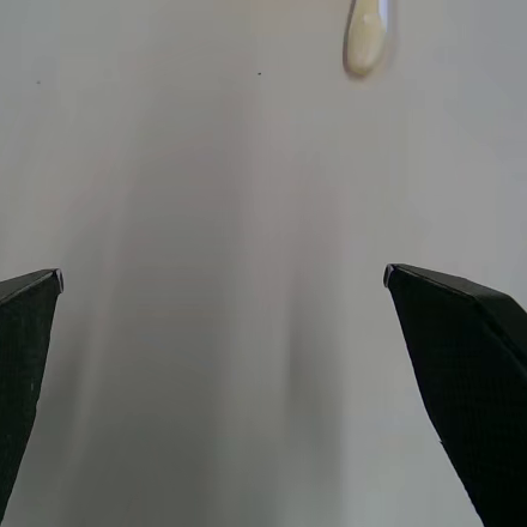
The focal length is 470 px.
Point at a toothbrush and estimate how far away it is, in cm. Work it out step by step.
Pixel: (368, 29)
Edges: (352, 13), (387, 17)
Size in pixels = sqrt((387 - 352)**2 + (17 - 13)**2) = 35 px
Actual size ~ 1.6 cm
Depth = focal length * actual size / size in pixels = 470 * 1.6 / 35 = 21.5 cm
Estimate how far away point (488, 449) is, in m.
0.068
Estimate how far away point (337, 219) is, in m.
0.196
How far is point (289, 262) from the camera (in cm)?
19.0
